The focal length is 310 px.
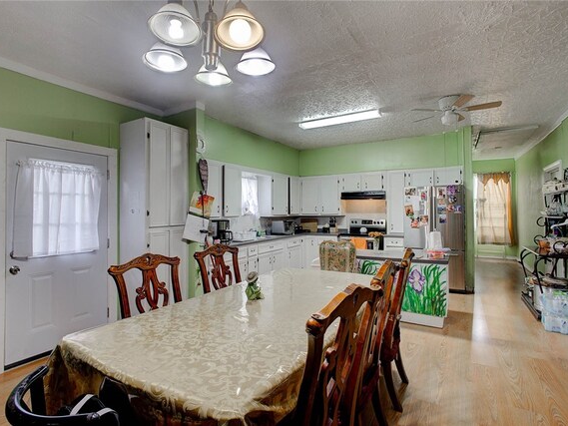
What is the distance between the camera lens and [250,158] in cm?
516

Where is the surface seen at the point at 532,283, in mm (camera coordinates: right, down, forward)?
(3196, 914, 4091)

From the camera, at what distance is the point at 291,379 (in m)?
1.08

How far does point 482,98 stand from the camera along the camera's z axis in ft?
12.0

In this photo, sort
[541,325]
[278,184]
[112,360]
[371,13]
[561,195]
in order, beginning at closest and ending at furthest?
1. [112,360]
2. [371,13]
3. [541,325]
4. [561,195]
5. [278,184]

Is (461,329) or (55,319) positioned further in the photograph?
(461,329)

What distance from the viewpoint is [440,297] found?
3.50 metres

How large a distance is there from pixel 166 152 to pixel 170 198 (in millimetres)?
528

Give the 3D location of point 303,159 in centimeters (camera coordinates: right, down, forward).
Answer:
(42, -117, 668)

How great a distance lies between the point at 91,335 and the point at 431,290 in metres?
3.36

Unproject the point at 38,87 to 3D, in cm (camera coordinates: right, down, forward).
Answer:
(-227, -116, 276)

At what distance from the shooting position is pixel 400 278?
1.82 metres

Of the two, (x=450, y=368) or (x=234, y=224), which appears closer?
(x=450, y=368)

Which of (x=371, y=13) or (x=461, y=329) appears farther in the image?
(x=461, y=329)

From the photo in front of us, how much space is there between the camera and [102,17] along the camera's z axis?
2.04m

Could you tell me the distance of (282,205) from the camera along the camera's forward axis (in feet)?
19.7

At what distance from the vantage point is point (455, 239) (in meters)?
4.95

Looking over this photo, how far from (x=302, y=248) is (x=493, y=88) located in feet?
12.6

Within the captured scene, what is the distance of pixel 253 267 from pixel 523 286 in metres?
4.60

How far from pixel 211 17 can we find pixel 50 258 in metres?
2.61

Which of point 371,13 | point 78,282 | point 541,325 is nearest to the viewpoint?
point 371,13

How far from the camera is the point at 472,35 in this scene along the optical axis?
7.71 feet

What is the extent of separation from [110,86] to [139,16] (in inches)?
53.3
